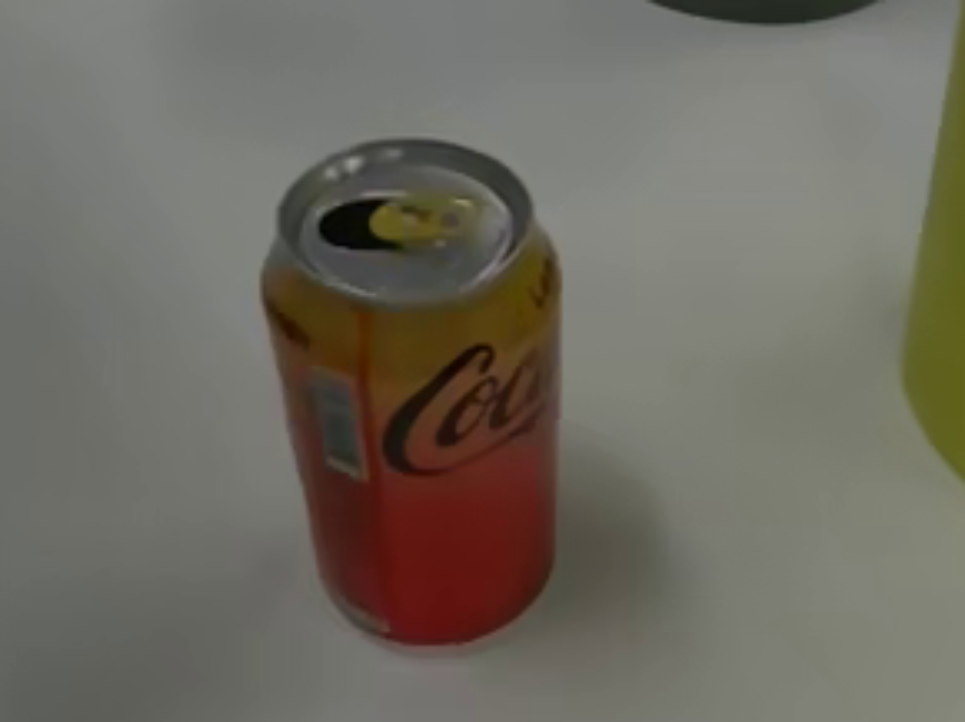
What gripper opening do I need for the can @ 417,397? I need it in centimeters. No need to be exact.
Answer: 6
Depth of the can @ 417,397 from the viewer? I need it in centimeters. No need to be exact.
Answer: 28
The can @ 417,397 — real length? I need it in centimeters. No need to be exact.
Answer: 13
